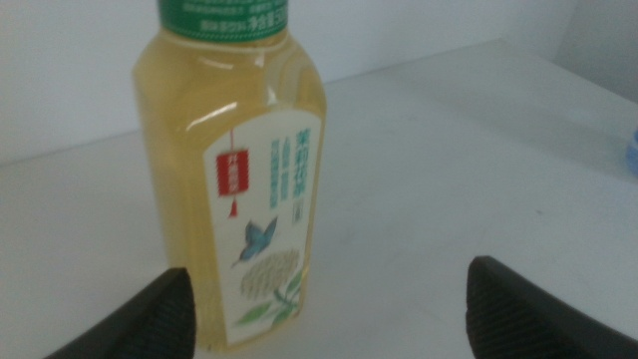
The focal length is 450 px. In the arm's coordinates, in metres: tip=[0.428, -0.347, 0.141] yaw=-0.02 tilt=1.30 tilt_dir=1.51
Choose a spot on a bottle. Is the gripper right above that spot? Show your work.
Bottle: pixel (239, 171)
Where the gripper would land: below the image
Gap right in the image: about -0.031 m
Gap up in the image: about 0.043 m
Image right, in the arm's axes = (cos(yaw), sin(yaw)) = (cos(-0.02), sin(-0.02)) = (1.000, -0.020)
Image up, in the arm's axes = (-sin(yaw), cos(yaw)) = (0.020, 1.000)
Move = gap right * image right + gap up * image up = -0.031 * (1.000, -0.020) + 0.043 * (0.020, 1.000) = (-0.030, 0.044) m
New position = tip + move = (0.428, -0.347) + (-0.030, 0.044) = (0.398, -0.303) m
Distance to move = sqrt((-0.030)^2 + 0.044^2) = 0.053 m
Lined up (within 0.02 m)? 0.053 >= 0.02, so no
